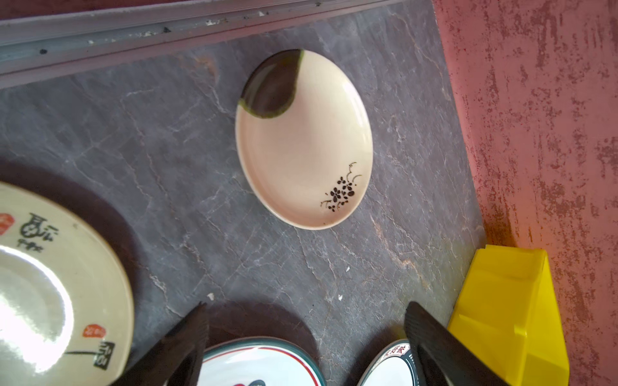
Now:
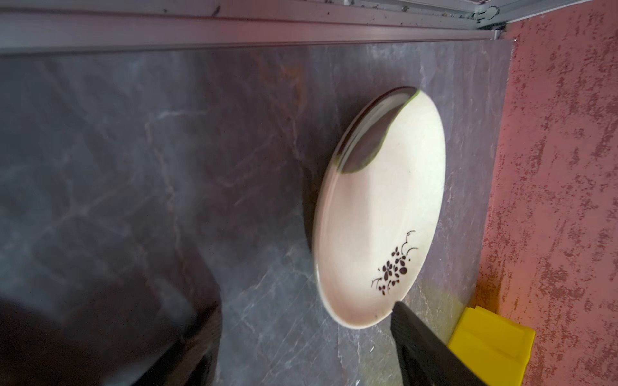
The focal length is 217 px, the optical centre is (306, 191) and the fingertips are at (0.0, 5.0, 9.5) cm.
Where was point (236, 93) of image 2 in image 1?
[169, 77]
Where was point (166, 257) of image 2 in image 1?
[146, 173]
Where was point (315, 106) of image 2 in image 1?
[228, 78]
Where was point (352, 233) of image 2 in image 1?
[287, 163]
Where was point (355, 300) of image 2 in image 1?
[304, 212]
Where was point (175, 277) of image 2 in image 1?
[154, 185]
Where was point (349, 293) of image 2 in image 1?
[297, 208]
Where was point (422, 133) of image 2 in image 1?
[330, 82]
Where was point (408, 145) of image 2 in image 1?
[322, 94]
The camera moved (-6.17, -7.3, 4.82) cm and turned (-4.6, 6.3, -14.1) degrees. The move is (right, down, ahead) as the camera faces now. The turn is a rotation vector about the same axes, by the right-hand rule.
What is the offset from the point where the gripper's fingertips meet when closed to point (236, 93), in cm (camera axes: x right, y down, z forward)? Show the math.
In image 1: (169, 77)
Lens distortion: small, but non-square pixels can throw off triangulation
Depth ≈ 8.6 cm
Right of the camera ≈ -2.8 cm
Down from the camera ≈ -3.7 cm
Offset = (right, down, depth) - fingertips = (-2.8, -3.7, 8.6) - (0.0, 5.0, 9.5) = (-2.8, -8.7, -0.9) cm
Would closing now pinch that exact spot? no
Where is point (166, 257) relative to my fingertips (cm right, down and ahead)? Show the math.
In image 1: (146, 173)
Lens distortion: small
With the camera's turn undone = (146, 173) rotated by (4.6, -6.3, 14.1) degrees = (115, 107)
Parallax in y = 107 - 257 = -150 px
Pixels from centre = 107 - 191 = -84 px
Depth = (focal length * move down - pixels from centre * move ahead) / parallax = (217 * (-7.3) - (-84) * 4.82) / (-150) = (-1584.1 - (-404.88)) / (-150) = -1179.22 / (-150) = 7.9 cm
Right of the camera = (x - centre x) * depth / focal length = (166 - 306) * 7.9 / 217 = -5.1 cm
Down from the camera = (y - centre y) * depth / focal length = (257 - 191) * 7.9 / 217 = 2.4 cm
Offset = (right, down, depth) - fingertips = (-5.1, 2.4, 7.9) - (0.0, 5.0, 9.5) = (-5.1, -2.6, -1.6) cm
Would closing now pinch that exact spot? no
